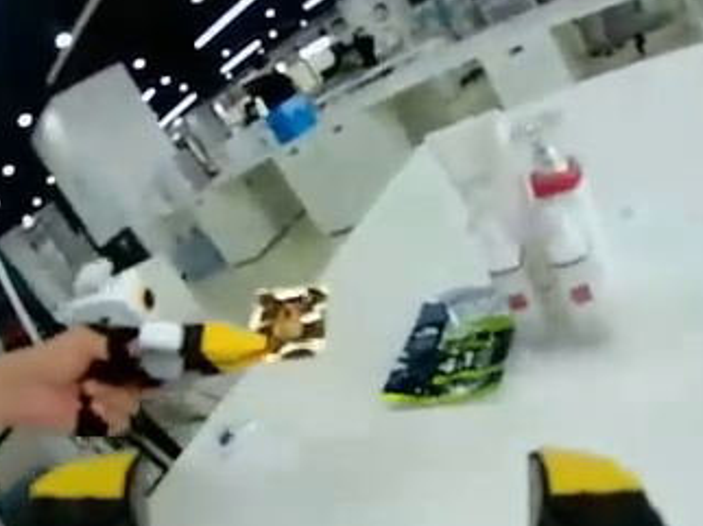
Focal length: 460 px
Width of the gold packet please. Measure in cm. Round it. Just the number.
6
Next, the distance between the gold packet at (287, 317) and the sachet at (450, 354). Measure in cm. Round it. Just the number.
16
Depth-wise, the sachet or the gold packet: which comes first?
gold packet
